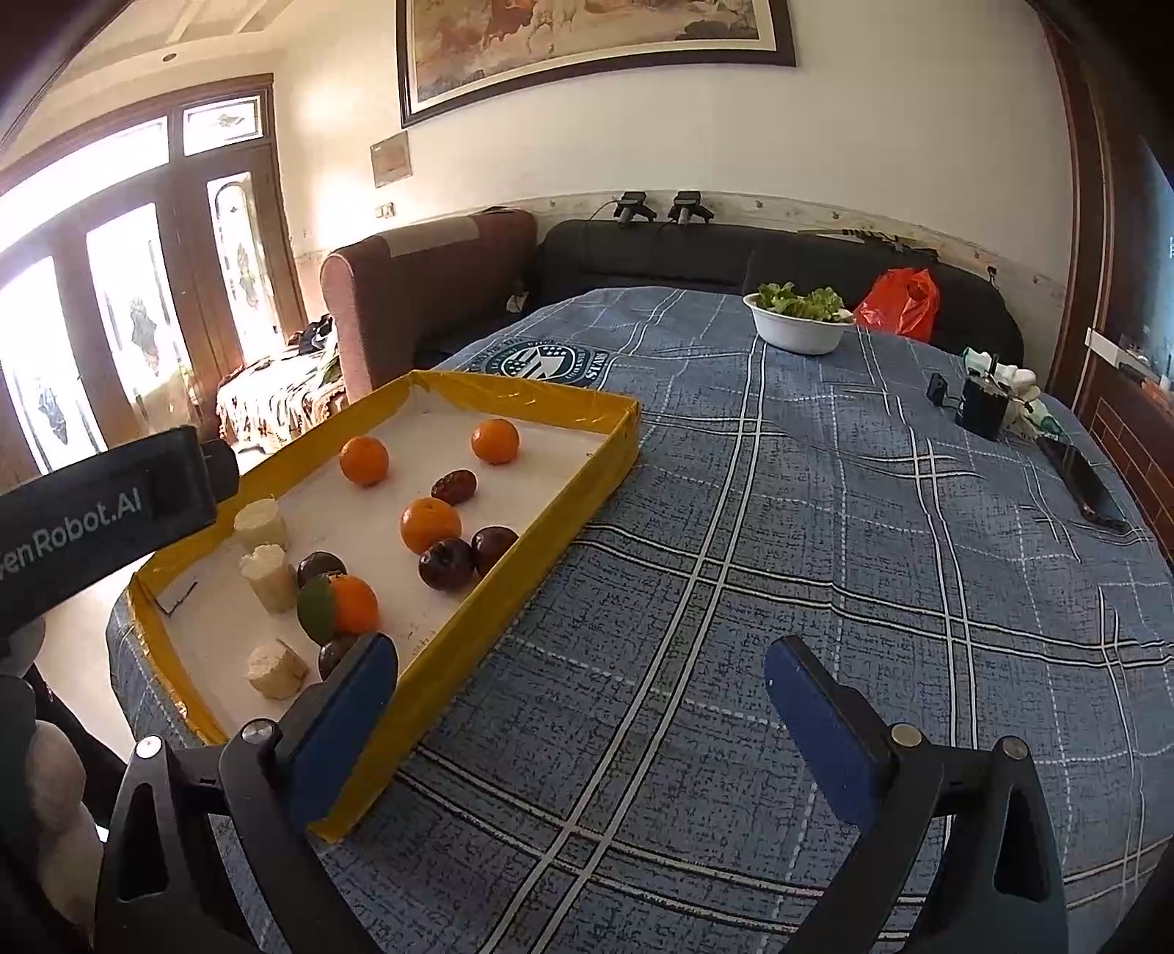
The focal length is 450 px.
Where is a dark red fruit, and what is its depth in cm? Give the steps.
Pixel: (446, 564)
Opposite edges: (446, 539), (446, 590)
Apparent size = 590 - 539 = 51 px
Actual size: about 2.6 cm
Depth = focal length * actual size / apparent size = 450 * 2.6 / 51 = 22.9 cm
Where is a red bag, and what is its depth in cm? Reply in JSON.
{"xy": [902, 303], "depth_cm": 79.5}
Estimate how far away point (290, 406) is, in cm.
158.1
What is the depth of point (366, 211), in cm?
205.4
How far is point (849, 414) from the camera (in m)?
0.34
